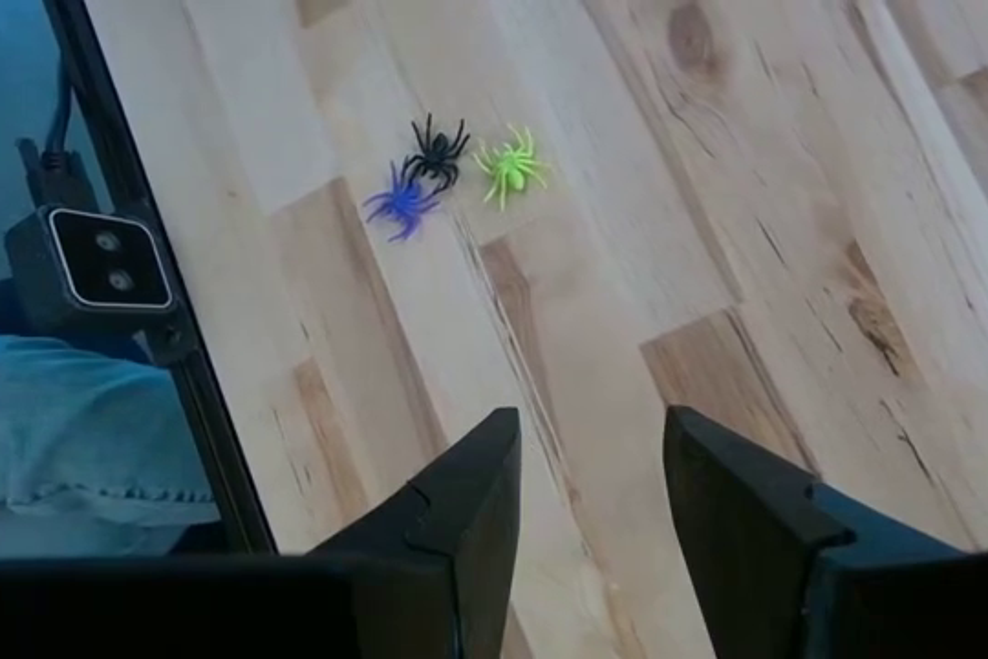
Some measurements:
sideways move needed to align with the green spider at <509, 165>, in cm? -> That's 2.5 centimeters left.
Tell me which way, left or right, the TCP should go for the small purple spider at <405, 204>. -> left
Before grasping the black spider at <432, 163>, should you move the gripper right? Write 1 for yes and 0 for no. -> 0
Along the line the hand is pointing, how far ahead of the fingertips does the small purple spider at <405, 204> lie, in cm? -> About 16.4 centimeters, forward only.
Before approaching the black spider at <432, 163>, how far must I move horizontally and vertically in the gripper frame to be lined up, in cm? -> Move 5.8 centimeters left and 3.3 centimeters up.
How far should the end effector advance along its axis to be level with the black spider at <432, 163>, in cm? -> Still 16.7 centimeters.
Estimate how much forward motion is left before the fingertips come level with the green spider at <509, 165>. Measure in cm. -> The green spider at <509, 165> is 15.7 centimeters ahead.
